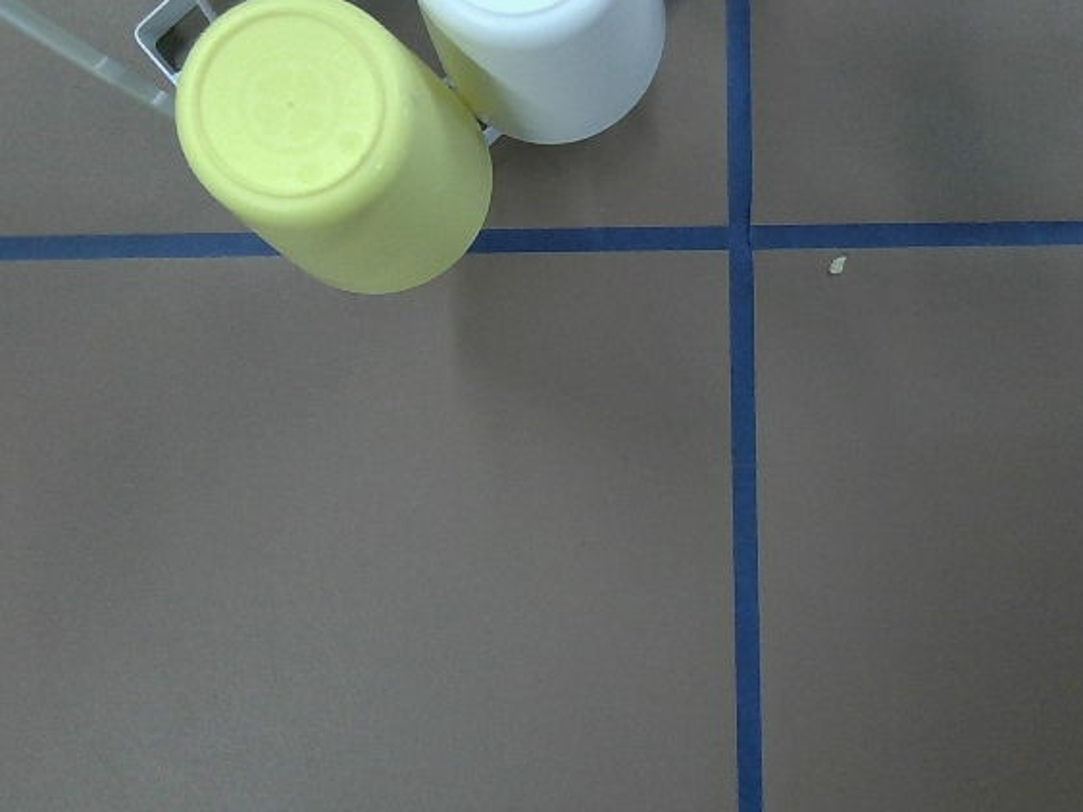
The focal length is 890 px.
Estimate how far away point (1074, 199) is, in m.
0.36
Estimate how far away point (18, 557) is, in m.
0.36
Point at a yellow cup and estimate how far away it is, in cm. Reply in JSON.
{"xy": [318, 129], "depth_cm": 20.8}
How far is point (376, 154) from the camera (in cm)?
21.0
